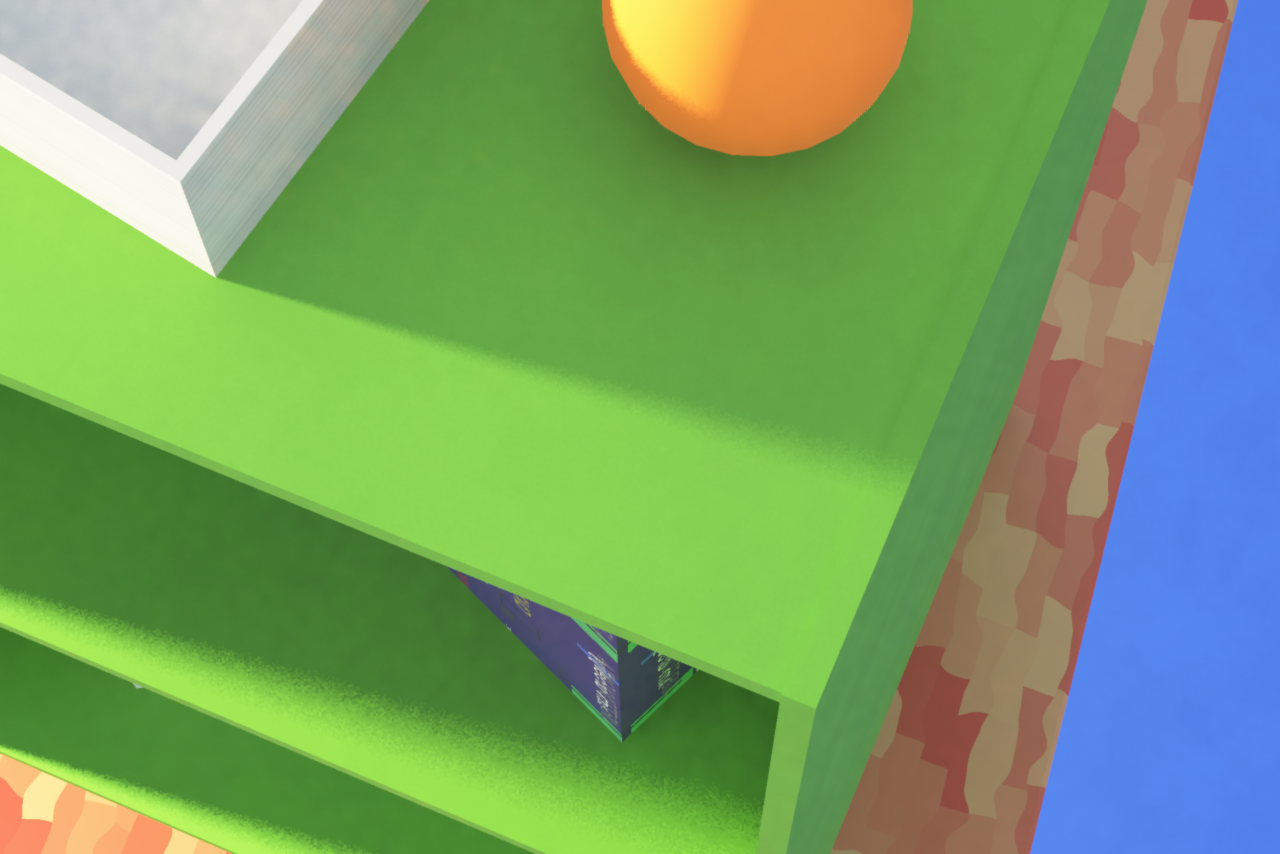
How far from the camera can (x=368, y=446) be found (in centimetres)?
53.9

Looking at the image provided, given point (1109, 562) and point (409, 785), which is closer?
point (409, 785)

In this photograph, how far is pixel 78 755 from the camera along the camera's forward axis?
3.445 ft

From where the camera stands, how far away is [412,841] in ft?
3.40

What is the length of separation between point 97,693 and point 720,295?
1.878ft

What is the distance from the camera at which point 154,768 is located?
1048mm

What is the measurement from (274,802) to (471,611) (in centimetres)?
27.6

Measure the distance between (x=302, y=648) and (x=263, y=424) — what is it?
0.862 ft

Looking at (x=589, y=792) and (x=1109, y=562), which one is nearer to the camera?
(x=589, y=792)

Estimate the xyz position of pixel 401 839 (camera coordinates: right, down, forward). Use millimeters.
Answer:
(-91, 158, 1037)

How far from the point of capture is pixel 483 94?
56.7cm

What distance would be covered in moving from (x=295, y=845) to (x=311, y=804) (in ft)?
0.06

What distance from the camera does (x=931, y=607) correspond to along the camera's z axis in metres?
1.08

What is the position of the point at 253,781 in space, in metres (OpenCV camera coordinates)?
(-0.149, 0.137, 1.046)

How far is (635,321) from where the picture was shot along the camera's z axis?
549 millimetres

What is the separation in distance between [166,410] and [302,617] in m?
0.26

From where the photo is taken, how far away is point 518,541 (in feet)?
1.75

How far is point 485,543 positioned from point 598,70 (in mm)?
107

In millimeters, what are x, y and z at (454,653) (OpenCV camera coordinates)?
(-54, 66, 794)

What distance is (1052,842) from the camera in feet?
5.85
